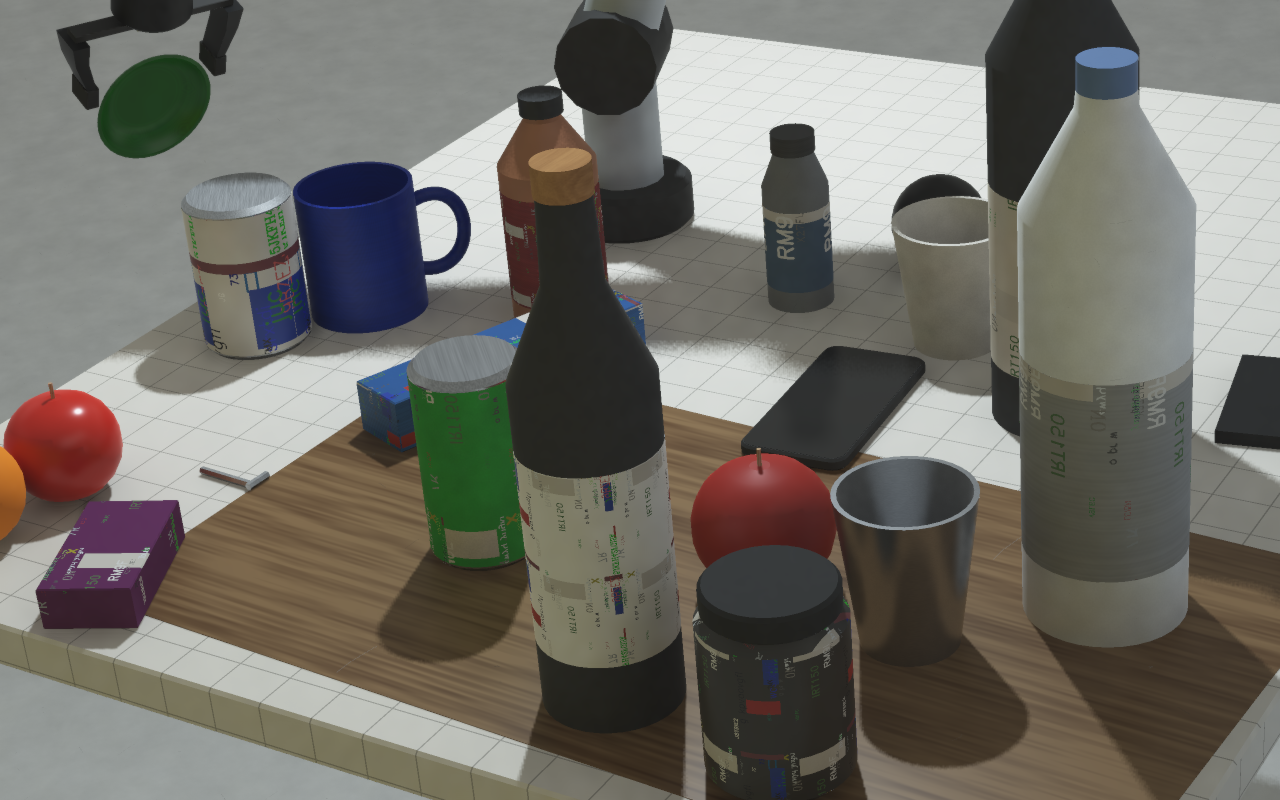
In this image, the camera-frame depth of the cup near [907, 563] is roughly 1.3 m.
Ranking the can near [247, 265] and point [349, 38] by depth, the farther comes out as point [349, 38].
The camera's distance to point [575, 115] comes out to 2.1 m.
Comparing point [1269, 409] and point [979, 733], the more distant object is point [1269, 409].
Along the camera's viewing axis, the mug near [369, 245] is 1.7 m out.
